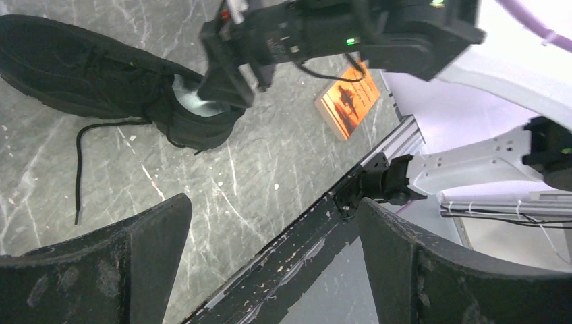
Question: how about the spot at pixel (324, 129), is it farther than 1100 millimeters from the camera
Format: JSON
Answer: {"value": false}

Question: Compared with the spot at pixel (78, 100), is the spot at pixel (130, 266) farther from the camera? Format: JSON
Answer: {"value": false}

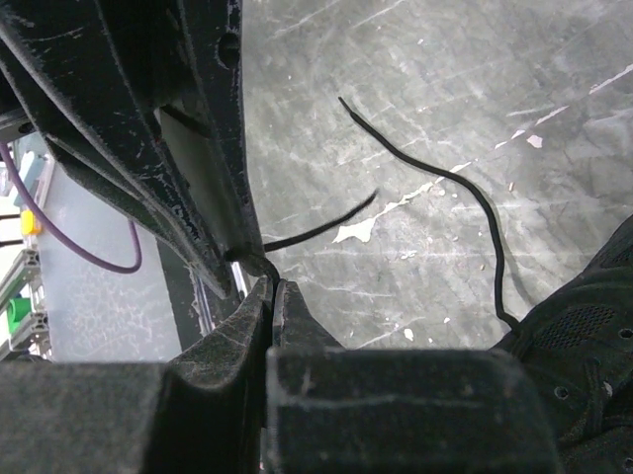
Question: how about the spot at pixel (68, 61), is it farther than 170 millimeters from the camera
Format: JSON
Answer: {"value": false}

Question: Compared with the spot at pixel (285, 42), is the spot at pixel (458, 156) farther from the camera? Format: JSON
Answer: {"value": false}

